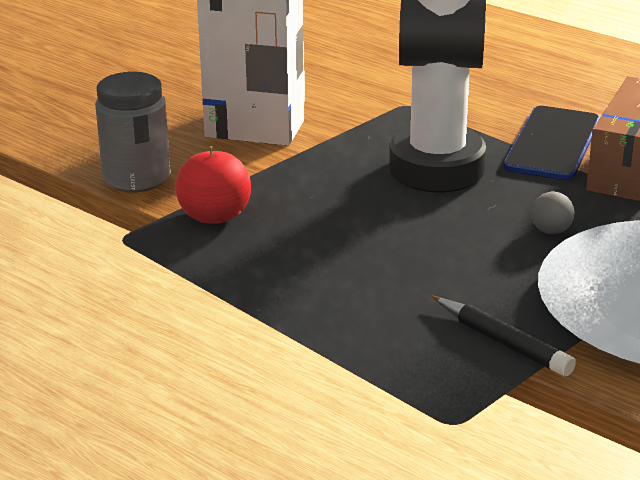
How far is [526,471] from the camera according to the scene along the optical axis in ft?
6.940

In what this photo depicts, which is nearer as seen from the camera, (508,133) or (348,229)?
(348,229)

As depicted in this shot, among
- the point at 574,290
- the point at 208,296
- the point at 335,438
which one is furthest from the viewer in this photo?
the point at 208,296

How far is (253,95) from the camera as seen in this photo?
4.839 feet

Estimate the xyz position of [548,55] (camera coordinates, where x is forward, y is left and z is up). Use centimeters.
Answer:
(170.2, -28.0, 22.6)

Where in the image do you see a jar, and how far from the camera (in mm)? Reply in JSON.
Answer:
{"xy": [132, 131], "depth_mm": 1367}

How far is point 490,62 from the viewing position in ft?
5.527

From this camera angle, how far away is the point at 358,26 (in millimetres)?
1787

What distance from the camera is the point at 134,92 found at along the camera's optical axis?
4.466ft

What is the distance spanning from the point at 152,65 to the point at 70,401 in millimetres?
786

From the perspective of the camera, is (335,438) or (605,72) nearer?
(605,72)

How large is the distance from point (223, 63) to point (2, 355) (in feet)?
3.593

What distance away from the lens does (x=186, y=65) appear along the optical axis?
1684 millimetres

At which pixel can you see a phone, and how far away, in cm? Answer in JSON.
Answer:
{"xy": [552, 143], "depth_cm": 147.8}

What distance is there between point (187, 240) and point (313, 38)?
51.3 cm

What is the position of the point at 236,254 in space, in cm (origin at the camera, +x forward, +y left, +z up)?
(130.3, 7.8, -1.4)

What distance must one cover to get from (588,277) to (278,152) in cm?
39.1

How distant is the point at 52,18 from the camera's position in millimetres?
1819

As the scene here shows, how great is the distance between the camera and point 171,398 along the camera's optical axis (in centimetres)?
228.0
